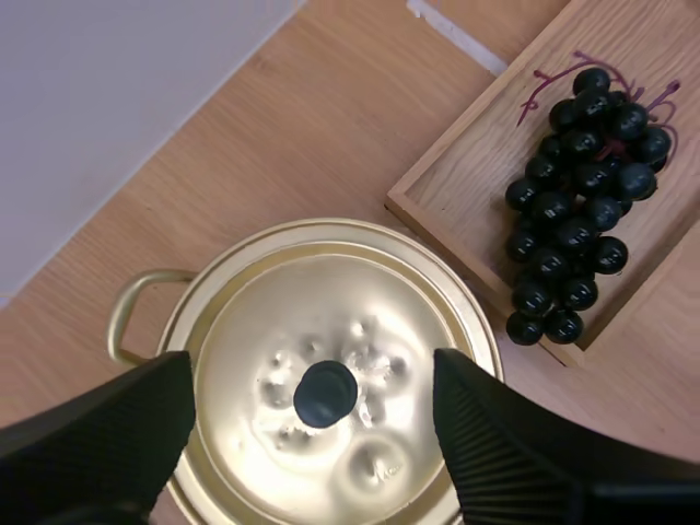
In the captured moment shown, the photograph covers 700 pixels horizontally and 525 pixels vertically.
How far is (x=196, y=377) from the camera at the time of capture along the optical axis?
0.210 meters

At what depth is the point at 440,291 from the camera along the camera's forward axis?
212 mm

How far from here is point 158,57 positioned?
31.1 centimetres

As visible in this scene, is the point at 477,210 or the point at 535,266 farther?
the point at 477,210

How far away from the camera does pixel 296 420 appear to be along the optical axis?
201mm

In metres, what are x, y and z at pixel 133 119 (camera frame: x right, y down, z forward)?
(-0.158, -0.098, 0.303)

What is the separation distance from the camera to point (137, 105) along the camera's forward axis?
305mm

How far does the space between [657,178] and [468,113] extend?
0.134 m

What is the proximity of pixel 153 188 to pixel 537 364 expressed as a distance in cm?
28.7

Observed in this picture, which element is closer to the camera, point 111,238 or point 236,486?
point 236,486

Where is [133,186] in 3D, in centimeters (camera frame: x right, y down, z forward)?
(-15.7, -5.0, 30.1)

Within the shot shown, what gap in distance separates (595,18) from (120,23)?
0.346 meters

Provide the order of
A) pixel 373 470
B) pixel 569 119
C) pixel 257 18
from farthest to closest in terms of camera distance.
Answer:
pixel 257 18, pixel 569 119, pixel 373 470

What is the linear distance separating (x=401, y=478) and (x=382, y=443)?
2.0 cm

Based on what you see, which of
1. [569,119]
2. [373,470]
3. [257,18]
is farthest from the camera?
[257,18]

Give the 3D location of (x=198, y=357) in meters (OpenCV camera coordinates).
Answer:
(-0.078, 0.050, 0.212)

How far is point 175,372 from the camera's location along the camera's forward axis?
0.109m

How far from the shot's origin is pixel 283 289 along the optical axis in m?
0.217

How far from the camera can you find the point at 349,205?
0.966 feet

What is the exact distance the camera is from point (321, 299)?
0.703 feet

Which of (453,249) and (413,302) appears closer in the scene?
(413,302)

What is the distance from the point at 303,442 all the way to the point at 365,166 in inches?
7.15

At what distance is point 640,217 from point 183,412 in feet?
0.960
